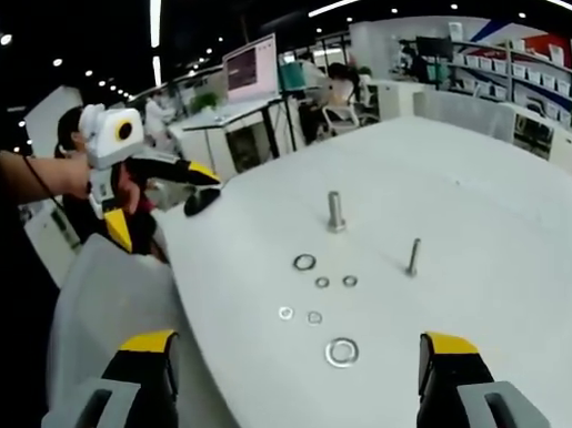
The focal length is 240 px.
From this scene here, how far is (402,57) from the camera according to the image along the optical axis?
2894 millimetres

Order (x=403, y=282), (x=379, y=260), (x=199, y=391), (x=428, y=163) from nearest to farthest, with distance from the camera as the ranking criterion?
(x=199, y=391) < (x=403, y=282) < (x=379, y=260) < (x=428, y=163)

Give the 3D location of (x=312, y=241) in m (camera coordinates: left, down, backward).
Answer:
(-0.042, 0.043, -0.370)

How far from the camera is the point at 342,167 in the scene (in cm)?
57.7

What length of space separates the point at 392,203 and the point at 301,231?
0.182 meters

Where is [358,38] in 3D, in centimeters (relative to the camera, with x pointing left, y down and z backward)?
(-135.1, -341.6, -344.2)

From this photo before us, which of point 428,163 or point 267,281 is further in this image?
point 428,163

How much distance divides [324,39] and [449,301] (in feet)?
16.439

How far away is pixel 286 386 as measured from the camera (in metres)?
0.190

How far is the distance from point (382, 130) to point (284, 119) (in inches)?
61.45

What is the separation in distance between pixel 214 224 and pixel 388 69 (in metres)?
4.382

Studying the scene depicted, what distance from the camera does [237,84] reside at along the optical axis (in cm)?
87.0

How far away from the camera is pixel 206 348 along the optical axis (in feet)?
0.788

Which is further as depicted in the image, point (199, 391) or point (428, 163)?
point (428, 163)

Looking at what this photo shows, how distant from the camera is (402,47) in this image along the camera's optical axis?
2.771 metres

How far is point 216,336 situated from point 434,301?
27.4 centimetres

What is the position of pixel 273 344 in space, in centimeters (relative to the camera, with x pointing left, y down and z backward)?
(1.4, 14.5, -23.5)

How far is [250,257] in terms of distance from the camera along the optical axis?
1.198 feet

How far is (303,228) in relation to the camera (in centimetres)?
40.0

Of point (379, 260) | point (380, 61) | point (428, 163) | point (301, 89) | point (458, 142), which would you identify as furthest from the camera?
point (380, 61)

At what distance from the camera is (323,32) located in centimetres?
363.0

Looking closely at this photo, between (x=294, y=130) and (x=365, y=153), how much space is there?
181.3cm

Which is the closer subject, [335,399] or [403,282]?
[335,399]
